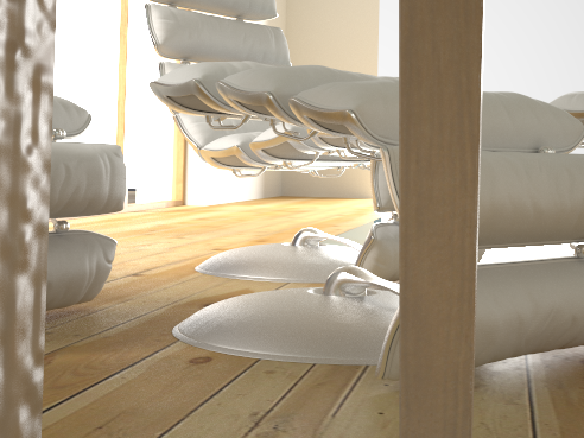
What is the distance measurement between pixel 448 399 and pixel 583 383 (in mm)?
994

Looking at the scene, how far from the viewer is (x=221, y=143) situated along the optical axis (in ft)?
8.22

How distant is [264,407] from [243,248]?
148cm

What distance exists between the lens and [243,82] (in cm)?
150

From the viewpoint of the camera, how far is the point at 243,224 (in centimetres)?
452

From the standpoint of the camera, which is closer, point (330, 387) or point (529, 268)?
point (330, 387)

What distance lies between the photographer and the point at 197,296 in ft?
7.09

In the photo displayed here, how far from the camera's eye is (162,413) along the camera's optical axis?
118cm

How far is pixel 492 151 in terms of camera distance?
5.06 ft

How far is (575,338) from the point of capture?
4.96ft

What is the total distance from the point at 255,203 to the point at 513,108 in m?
5.18

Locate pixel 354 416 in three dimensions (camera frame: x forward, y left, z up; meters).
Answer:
(1.18, -0.07, -0.22)

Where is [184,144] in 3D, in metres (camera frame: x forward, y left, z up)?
(6.19, 0.63, 0.44)

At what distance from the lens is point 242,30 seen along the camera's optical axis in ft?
9.36

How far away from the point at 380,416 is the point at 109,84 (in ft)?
13.4

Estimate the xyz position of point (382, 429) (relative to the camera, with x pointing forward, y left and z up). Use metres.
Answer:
(1.13, -0.10, -0.22)

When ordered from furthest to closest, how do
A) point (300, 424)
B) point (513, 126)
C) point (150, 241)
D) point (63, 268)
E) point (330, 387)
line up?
point (150, 241) > point (63, 268) > point (513, 126) > point (330, 387) > point (300, 424)

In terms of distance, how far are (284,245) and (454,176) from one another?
2242 millimetres

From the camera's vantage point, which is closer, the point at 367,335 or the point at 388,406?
the point at 388,406

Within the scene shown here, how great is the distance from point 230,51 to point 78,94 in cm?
204

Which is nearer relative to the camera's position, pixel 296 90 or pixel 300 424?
pixel 300 424

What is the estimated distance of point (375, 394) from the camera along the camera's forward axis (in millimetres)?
1291

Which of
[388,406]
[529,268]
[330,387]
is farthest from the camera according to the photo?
[529,268]
